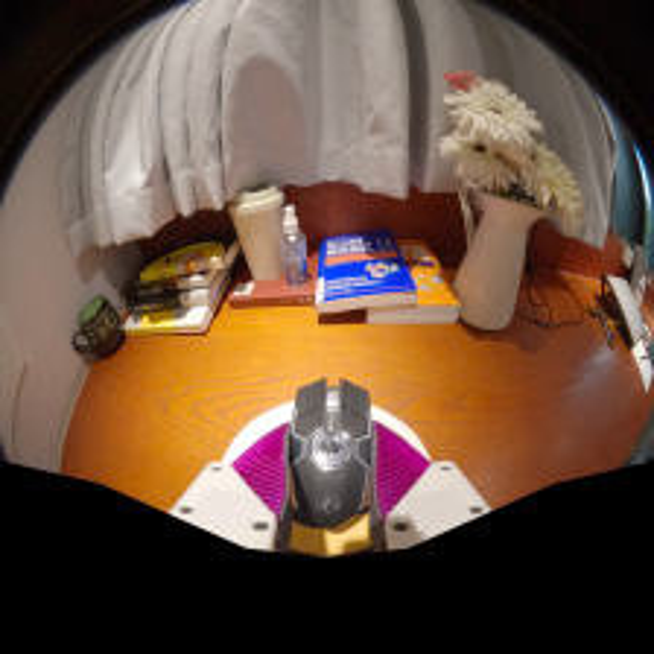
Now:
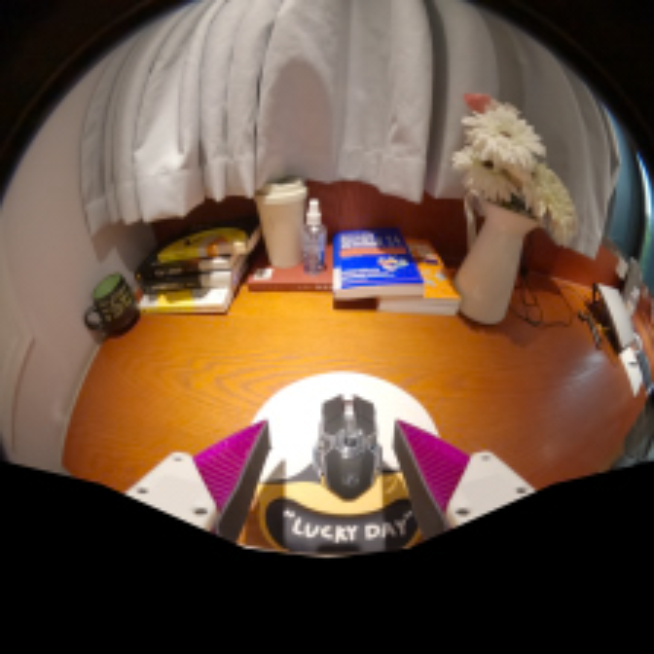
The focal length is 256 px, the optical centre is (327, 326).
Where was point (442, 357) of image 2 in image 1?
[440, 373]
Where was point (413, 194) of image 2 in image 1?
[397, 189]
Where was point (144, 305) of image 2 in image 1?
[129, 326]
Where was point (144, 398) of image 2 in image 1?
[127, 423]
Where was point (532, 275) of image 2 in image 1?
[539, 272]
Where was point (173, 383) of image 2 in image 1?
[153, 409]
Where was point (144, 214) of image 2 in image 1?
[115, 237]
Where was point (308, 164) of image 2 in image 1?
[283, 168]
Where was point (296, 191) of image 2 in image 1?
[269, 198]
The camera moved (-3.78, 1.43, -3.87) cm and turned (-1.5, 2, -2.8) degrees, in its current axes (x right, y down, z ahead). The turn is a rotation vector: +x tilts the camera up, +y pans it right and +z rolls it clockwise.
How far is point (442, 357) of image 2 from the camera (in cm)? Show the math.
In image 1: (440, 373)
Lens distortion: too large to triangulate
Estimated depth ~ 36.3 cm
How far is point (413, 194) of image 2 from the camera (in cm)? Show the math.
In image 1: (397, 189)
Lens distortion: too large to triangulate
Estimated depth ~ 33.0 cm
